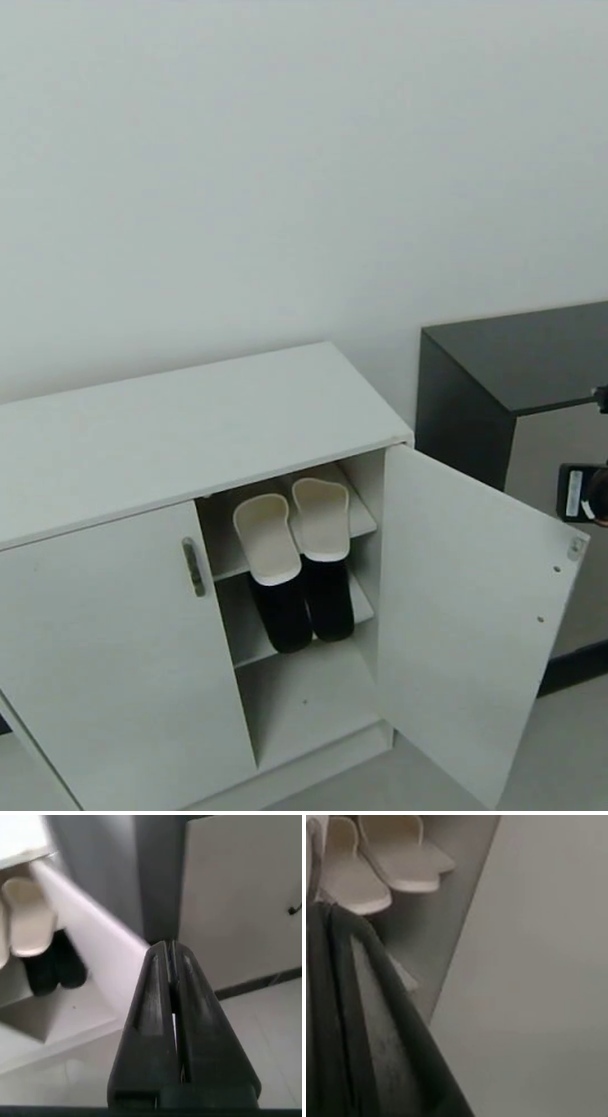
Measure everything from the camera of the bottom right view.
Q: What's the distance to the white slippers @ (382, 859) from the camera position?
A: 59.2 centimeters
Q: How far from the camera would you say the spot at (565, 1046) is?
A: 66.1 centimeters
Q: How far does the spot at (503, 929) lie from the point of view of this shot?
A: 62.5 centimeters
